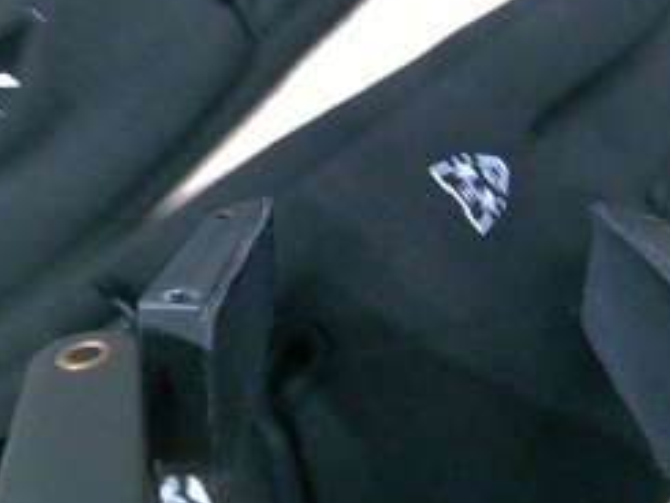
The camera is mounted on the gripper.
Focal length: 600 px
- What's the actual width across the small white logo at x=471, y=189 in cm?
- 1.2 centimeters
